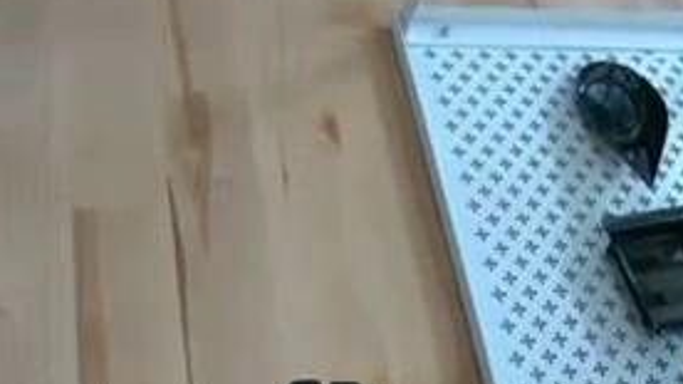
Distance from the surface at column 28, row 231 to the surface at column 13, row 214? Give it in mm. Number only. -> 11
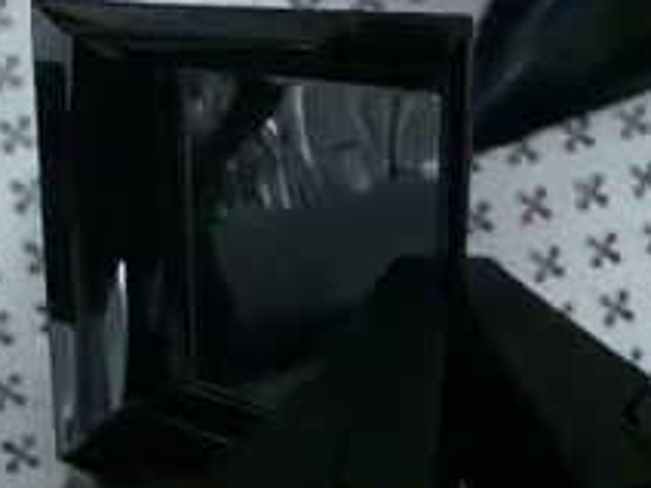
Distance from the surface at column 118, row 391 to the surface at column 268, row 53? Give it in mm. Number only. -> 52
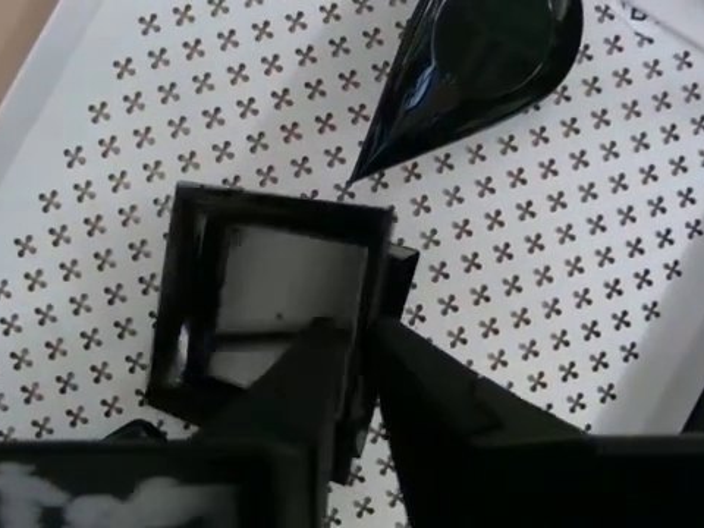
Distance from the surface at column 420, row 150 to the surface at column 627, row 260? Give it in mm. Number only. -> 87
